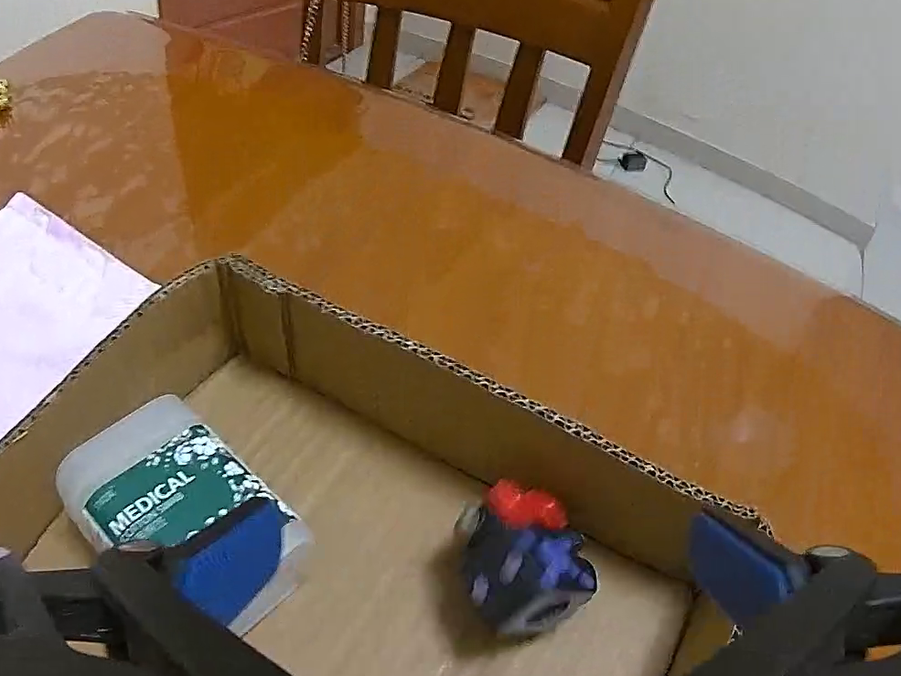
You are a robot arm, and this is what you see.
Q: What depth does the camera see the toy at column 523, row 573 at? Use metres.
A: 0.221 meters
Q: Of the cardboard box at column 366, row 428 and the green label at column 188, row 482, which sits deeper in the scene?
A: The cardboard box
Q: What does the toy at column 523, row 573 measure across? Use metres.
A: 0.042 meters
